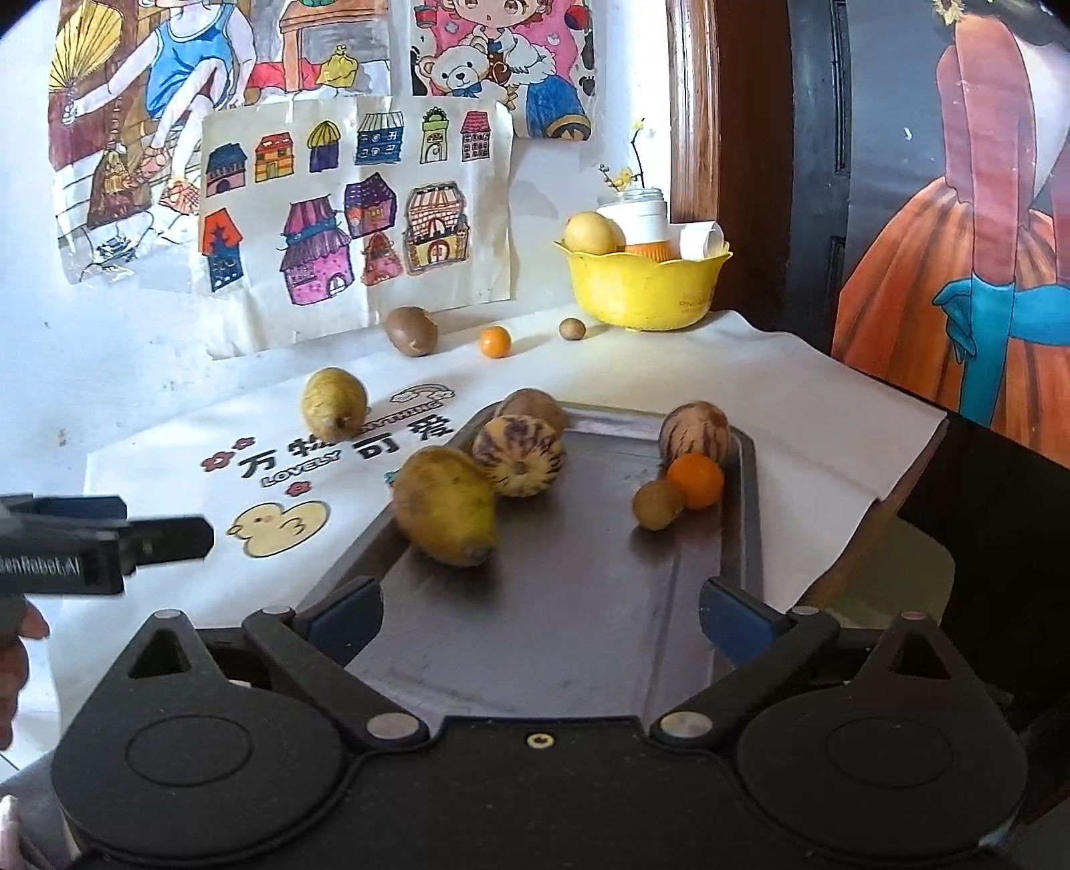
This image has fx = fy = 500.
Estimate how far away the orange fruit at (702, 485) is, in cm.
30.0
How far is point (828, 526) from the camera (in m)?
0.267
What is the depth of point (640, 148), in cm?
58.4
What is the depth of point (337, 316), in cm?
49.4
